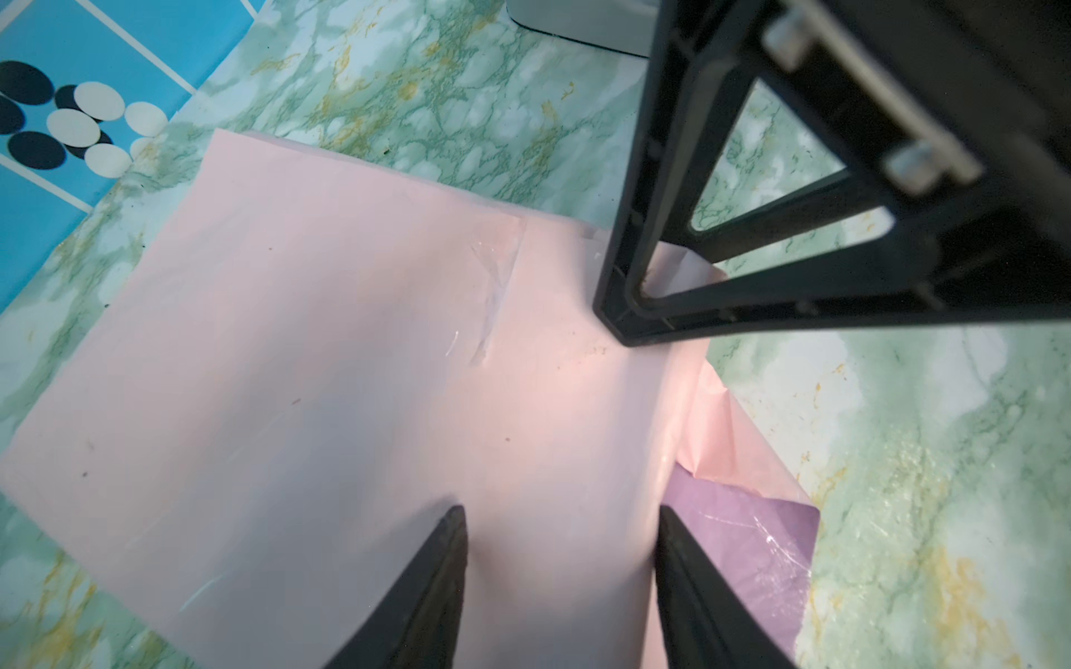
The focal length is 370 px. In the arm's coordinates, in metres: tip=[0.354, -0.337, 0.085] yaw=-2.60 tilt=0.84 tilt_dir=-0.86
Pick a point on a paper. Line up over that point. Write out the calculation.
Paper: pixel (347, 376)
Where the gripper would land: (555, 526)
Error right in the picture: about -0.060 m
Error up in the picture: about 0.036 m
Picture right, in the arm's axes = (cos(yaw), sin(yaw)) = (cos(-2.60), sin(-2.60)) = (-0.857, -0.516)
Picture up, in the arm's axes = (-sin(yaw), cos(yaw)) = (0.516, -0.857)
Move = error right * picture right + error up * picture up = -0.060 * (-0.857, -0.516) + 0.036 * (0.516, -0.857) = (0.070, 0.000) m
Goal = tip + move = (0.354, -0.337) + (0.070, 0.000) = (0.424, -0.337) m
Length of the move = sqrt(0.070^2 + 0.000^2) = 0.070 m
Lined up to begin with (within 0.02 m)? 0.070 >= 0.02, so no
